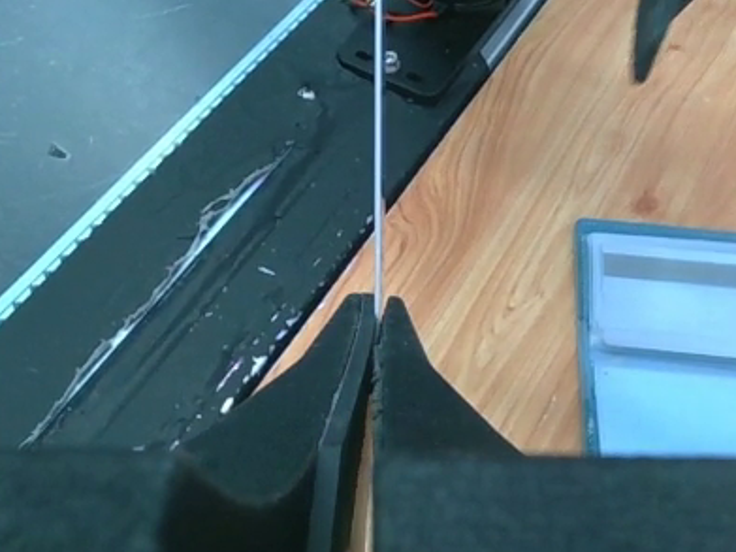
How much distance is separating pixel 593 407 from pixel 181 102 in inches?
11.11

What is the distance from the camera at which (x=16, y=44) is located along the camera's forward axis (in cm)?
49.4

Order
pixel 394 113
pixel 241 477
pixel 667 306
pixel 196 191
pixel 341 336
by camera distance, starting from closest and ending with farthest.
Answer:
pixel 241 477 → pixel 341 336 → pixel 667 306 → pixel 196 191 → pixel 394 113

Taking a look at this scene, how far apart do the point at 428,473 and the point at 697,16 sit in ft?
1.793

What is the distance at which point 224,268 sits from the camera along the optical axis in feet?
1.335

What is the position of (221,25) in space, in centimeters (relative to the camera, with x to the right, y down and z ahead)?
(-9.2, -15.7, 50.2)

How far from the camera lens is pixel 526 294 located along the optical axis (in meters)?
0.398

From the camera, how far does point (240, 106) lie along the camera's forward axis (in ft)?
1.519

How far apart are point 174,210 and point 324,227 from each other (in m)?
0.079

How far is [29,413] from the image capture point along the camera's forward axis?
36.7 centimetres

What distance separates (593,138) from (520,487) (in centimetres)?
44.4

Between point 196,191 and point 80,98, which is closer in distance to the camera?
point 196,191

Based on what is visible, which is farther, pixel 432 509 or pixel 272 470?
pixel 272 470

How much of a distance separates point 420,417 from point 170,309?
320 mm

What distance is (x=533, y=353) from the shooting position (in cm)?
38.1

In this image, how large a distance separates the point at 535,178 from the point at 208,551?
0.411m

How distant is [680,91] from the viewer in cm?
47.0

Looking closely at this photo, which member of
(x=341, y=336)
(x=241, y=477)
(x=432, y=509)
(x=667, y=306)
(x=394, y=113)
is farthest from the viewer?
(x=394, y=113)

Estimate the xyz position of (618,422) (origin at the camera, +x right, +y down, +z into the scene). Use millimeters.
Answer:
(107, 62, 347)

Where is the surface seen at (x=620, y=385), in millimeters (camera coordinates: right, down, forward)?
(112, 48, 358)

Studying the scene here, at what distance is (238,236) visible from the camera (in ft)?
1.366

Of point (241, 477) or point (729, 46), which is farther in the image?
point (729, 46)

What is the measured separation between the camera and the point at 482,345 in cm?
38.3
